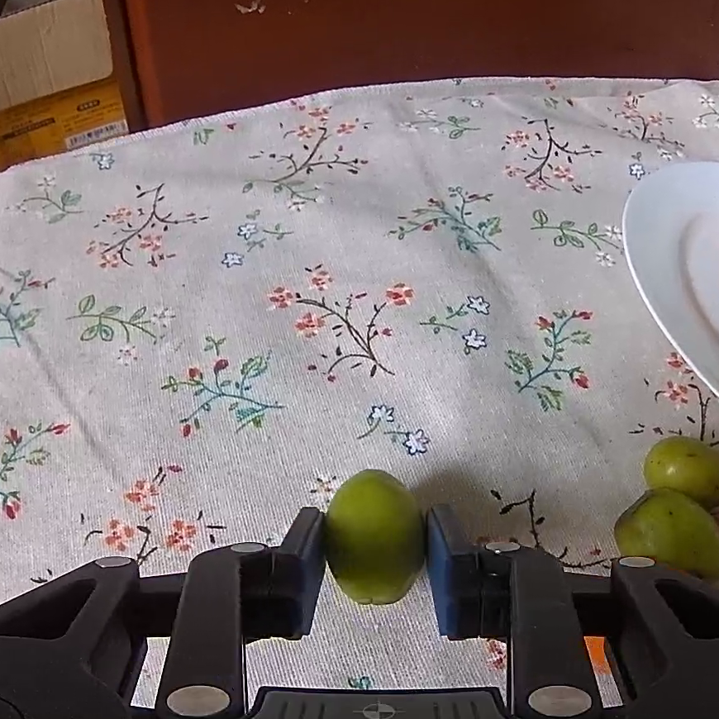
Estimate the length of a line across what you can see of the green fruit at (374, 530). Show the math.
Actual span: about 3.3 cm
Edge pixels: (374, 470), (374, 603)
Span in the image = 603 - 470 = 133 px
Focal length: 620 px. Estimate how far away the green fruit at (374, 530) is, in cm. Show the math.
Distance = focal length * actual span / span in the image = 620 * 3.3 / 133 = 15.4 cm
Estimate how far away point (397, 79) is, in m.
0.322
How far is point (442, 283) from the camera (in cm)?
24.1
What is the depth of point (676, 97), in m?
0.351
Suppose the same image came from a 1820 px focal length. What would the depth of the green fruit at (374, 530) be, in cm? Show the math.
Distance = focal length * actual span / span in the image = 1820 * 3.3 / 133 = 45.2 cm
